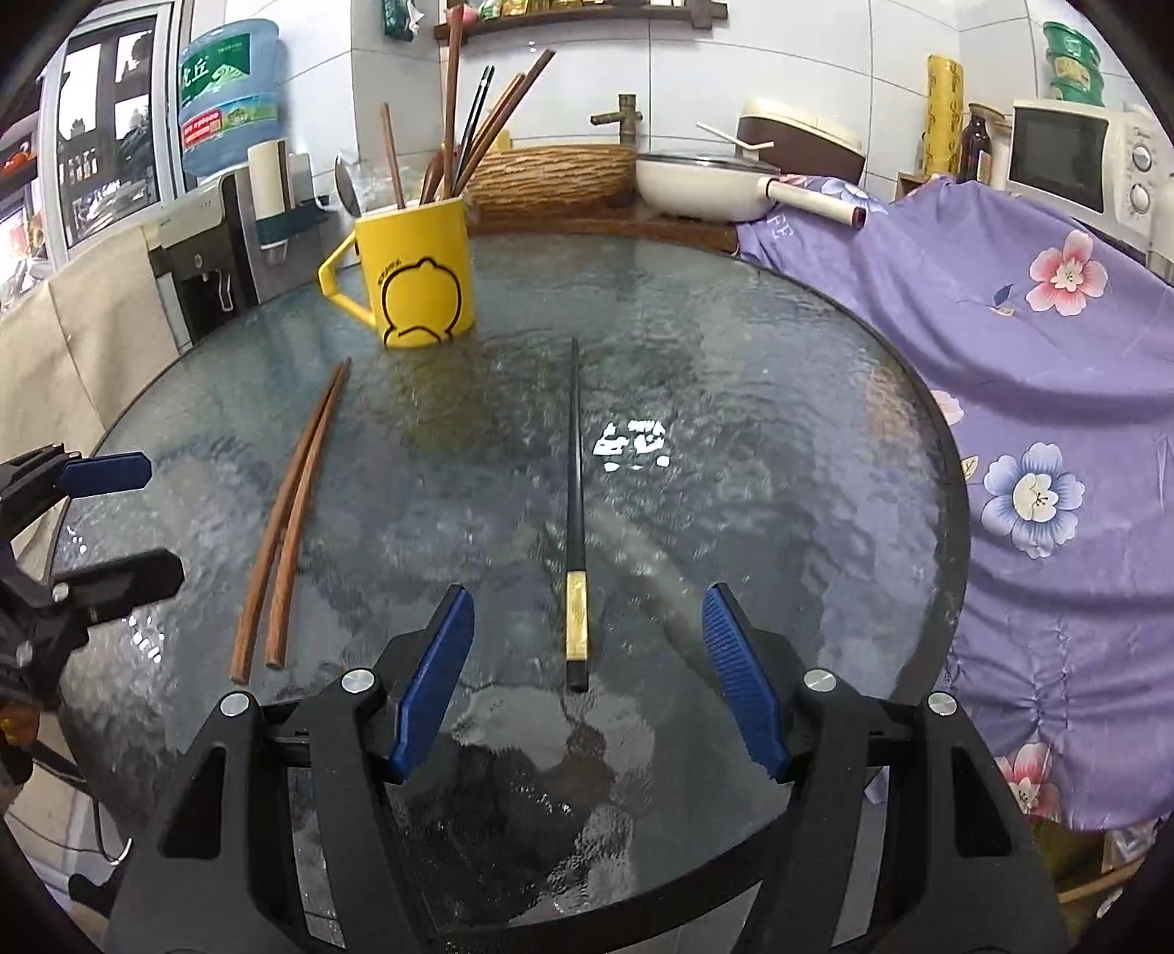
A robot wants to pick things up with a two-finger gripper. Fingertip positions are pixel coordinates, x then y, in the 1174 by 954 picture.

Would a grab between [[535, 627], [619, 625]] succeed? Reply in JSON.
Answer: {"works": true}

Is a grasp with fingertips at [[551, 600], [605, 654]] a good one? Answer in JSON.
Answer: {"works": false, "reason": "slips"}

